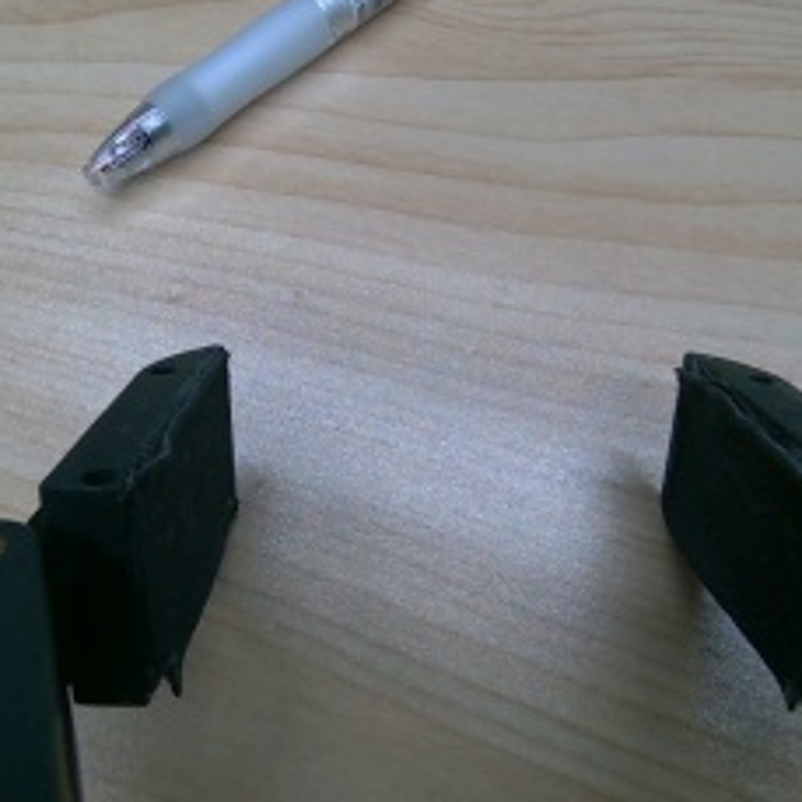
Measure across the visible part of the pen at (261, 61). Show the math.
Physical size ~ 1.1 cm
Endpoints: (242, 33), (277, 86)
Size in the image = sqrt((277 - 242)**2 + (86 - 33)**2) = 64 px
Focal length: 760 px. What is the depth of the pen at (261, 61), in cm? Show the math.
Depth = focal length * physical size / size in the image = 760 * 1.1 / 64 = 13.1 cm
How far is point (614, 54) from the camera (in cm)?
15.3
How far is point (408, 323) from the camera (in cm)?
12.2
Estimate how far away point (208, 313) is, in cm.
12.2
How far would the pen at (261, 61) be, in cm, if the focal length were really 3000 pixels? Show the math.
Depth = focal length * physical size / size in the image = 3000 * 1.1 / 64 = 51.6 cm
